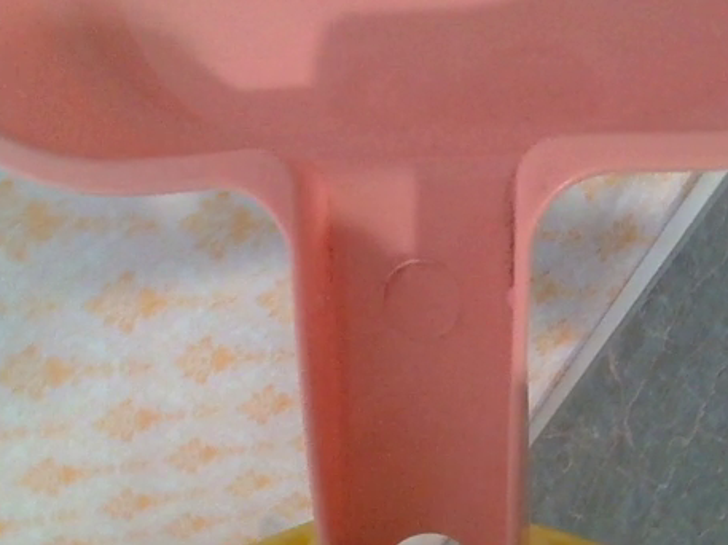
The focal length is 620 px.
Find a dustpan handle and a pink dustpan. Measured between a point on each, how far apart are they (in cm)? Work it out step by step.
Dustpan handle: pixel (411, 286), depth ~ 7.2 cm
Pink dustpan: pixel (405, 98), depth ~ 10.1 cm
Gap in the image plane ~ 3.2 cm
Depth gap = 10.1 - 7.2 = 2.9 cm
Total distance = sqrt(gap in the image plane**2 + depth gap**2) = sqrt(3.2**2 + 2.9**2) = 4.3 cm
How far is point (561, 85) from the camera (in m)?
0.101
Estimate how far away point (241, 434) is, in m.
0.614
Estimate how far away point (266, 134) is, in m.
0.101
